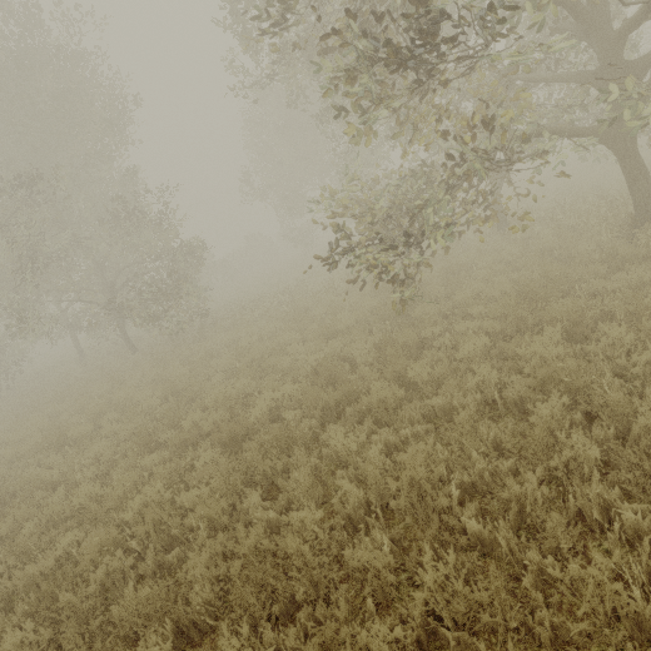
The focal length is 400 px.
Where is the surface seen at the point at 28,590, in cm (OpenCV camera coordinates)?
(-390, 346, 509)

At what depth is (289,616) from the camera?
386 cm

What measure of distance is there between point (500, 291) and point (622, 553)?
619 cm

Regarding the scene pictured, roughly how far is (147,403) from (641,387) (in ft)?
32.7

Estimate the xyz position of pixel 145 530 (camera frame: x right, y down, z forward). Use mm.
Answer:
(-2488, 2820, 5440)

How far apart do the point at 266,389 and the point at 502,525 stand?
5.32 metres

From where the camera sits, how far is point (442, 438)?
5.54m

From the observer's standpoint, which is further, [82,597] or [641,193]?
[641,193]

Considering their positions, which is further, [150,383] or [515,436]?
[150,383]

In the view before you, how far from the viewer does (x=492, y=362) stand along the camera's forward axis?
21.4 ft

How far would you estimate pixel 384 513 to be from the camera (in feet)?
15.4

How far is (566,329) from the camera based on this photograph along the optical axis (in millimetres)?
6486

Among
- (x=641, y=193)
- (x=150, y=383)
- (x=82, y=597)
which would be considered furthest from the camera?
(x=150, y=383)

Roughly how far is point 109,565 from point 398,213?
293 inches

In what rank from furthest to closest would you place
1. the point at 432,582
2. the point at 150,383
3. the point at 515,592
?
the point at 150,383 → the point at 515,592 → the point at 432,582

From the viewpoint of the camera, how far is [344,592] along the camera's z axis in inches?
146

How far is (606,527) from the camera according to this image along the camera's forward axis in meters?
3.39

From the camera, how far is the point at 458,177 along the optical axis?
686 cm

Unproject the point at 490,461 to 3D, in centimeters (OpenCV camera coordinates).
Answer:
(182, 151, 459)

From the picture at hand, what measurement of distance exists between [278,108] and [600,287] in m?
21.9

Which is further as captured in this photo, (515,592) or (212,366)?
(212,366)

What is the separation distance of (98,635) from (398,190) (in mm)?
9536

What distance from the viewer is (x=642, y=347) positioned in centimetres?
520
